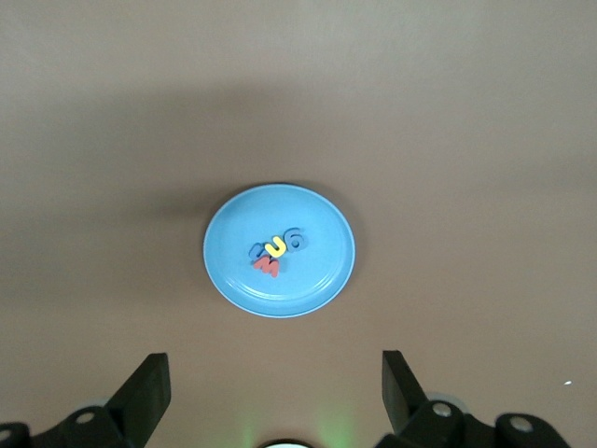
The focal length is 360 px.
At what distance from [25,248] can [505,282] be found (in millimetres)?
685

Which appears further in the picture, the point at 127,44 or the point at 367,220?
the point at 367,220

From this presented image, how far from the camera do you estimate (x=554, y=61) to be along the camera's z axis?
0.411 m

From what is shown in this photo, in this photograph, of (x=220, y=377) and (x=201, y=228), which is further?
(x=220, y=377)

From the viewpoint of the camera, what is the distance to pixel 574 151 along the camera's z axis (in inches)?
17.84

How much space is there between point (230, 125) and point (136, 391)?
36.2 cm

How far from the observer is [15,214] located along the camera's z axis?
1.553 ft

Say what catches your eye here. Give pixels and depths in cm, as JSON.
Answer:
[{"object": "darker blue letter", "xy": [256, 250], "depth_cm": 49.5}]

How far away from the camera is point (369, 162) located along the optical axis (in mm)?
456

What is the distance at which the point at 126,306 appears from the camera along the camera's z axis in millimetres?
537

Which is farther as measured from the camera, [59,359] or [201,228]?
[59,359]

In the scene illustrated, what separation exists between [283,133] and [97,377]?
1.660 feet

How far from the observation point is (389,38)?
1.312 ft

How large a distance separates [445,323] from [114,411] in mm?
537

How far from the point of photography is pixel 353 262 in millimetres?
483

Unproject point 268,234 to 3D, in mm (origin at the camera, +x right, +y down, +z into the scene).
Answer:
(-44, 12, 488)

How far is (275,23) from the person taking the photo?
392mm

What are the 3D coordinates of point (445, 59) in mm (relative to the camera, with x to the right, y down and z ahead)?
(165, -190, 409)
